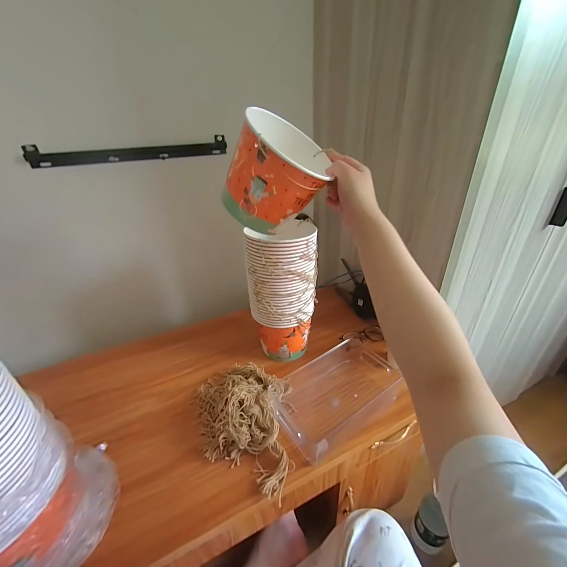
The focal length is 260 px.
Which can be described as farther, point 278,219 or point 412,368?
point 278,219

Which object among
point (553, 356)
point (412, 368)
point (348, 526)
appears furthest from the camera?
point (553, 356)

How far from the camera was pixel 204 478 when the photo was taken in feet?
1.553

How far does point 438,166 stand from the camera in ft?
1.844

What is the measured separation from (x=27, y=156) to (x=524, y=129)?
43.68 inches

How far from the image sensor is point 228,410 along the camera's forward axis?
20.71 inches

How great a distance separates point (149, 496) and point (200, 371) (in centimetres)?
28.5

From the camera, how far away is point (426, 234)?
0.592 meters

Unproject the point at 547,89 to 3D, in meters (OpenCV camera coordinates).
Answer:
(0.492, -0.360, 0.490)

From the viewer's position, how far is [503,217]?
59.5cm

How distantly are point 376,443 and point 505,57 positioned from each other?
2.525 ft

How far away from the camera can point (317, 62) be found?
78.9 cm

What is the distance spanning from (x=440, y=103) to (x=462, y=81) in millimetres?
46

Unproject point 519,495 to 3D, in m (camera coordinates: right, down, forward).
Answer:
(0.182, 0.164, 0.201)

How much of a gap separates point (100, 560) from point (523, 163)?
104.4 cm

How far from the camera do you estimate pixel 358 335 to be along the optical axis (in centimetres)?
75.4

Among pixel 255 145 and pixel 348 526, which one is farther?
pixel 348 526

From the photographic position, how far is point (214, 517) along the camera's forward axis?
44.1cm

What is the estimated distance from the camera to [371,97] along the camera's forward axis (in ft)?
2.222

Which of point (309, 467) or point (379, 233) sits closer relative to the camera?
point (379, 233)

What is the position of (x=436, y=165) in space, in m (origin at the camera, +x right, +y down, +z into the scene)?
(0.330, -0.253, 0.566)

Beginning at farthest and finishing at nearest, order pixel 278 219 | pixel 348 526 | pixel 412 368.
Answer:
1. pixel 348 526
2. pixel 278 219
3. pixel 412 368

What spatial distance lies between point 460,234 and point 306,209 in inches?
24.22
